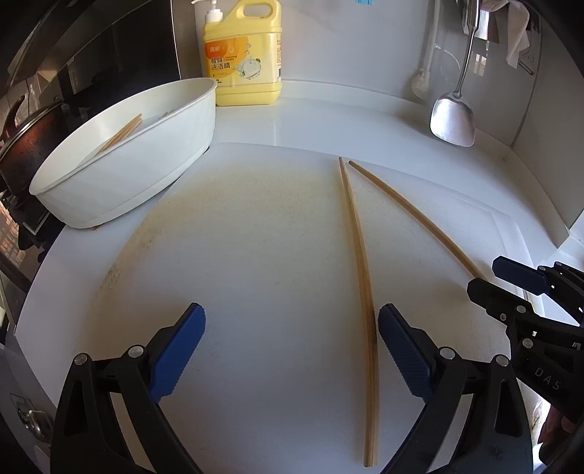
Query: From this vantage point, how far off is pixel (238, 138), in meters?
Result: ~0.259 m
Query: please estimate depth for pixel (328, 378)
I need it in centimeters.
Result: ~9.7 cm
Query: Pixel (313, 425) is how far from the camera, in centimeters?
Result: ~8.2 cm
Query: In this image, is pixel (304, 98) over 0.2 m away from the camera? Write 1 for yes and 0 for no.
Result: 1
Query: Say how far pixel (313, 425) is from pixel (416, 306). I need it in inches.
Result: ~3.6 in
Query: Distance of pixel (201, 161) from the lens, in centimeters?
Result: ~21.3 cm
